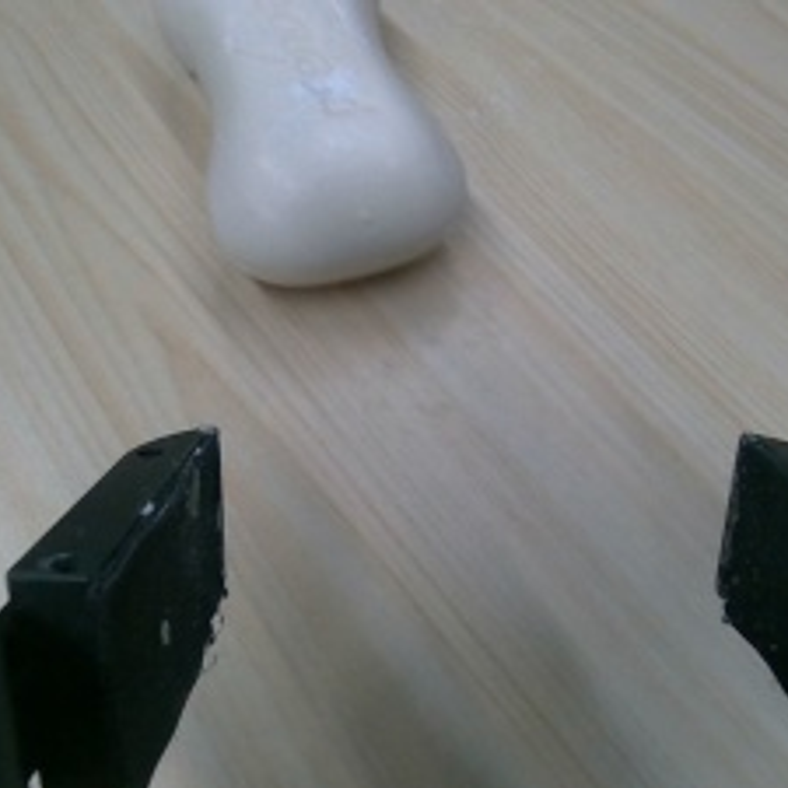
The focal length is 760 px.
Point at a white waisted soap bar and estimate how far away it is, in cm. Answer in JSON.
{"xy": [334, 166], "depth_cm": 13.9}
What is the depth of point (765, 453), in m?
0.088
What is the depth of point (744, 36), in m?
0.201
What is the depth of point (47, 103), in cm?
17.9
